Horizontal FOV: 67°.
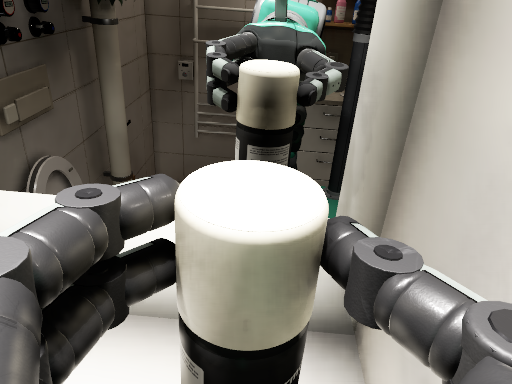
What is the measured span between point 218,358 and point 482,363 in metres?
0.074

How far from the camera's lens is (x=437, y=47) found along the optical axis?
178 millimetres

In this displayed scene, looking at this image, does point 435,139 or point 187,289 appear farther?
point 435,139

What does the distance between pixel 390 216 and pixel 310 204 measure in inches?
5.20

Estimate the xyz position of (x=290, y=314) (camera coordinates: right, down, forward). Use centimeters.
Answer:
(1.0, 3.6, 11.3)

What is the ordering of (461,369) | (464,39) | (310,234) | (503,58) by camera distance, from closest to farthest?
(461,369) < (310,234) < (503,58) < (464,39)

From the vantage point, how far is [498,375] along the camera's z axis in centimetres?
6.6

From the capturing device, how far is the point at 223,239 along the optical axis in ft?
0.320

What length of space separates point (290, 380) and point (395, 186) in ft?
0.422

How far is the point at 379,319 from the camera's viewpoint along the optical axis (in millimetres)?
96

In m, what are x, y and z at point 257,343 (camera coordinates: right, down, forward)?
(0.000, 0.044, 0.113)

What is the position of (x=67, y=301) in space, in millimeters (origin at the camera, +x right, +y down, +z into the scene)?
(-47, 27, 96)

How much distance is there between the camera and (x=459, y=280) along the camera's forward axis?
142 millimetres

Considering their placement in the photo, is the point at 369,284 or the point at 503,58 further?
the point at 503,58

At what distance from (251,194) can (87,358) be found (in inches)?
8.10

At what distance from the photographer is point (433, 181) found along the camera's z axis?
17.0cm

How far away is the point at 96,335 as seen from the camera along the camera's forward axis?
3.87 inches

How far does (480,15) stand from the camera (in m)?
0.142

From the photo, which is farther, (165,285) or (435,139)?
(435,139)

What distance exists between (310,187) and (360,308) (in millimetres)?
37

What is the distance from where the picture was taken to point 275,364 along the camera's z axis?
121mm

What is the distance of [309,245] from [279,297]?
17 millimetres

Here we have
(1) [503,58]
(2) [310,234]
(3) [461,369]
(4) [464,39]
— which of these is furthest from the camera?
(4) [464,39]
